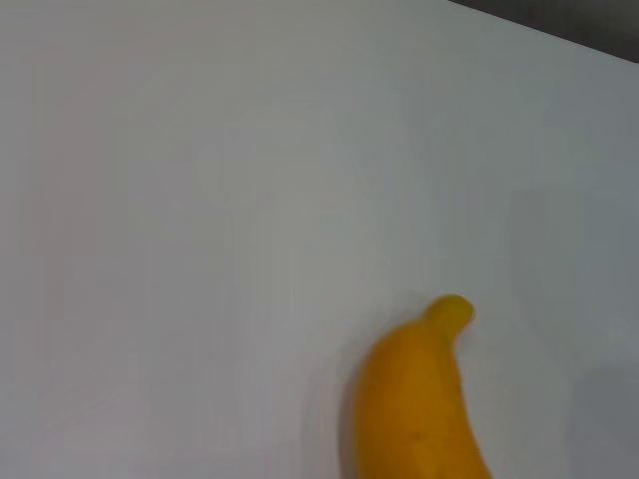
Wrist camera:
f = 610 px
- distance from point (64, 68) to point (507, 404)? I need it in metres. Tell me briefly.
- The estimated distance from point (507, 404) to point (64, 68) is 0.262 m.
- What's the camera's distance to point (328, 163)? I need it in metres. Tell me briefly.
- The camera sees point (328, 163) at a depth of 0.323 m.
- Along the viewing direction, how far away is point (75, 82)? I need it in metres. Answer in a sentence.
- The distance from the camera to point (75, 82) comes out to 0.292 m.
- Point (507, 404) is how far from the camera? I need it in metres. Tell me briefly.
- The picture puts point (507, 404) at a depth of 0.282 m.
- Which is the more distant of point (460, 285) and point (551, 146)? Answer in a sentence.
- From the camera's viewpoint, the farther of point (460, 285) and point (551, 146) is point (551, 146).
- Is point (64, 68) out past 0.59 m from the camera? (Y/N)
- N
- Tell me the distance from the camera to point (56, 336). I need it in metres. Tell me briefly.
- The scene depth at point (56, 336) is 0.227 m.
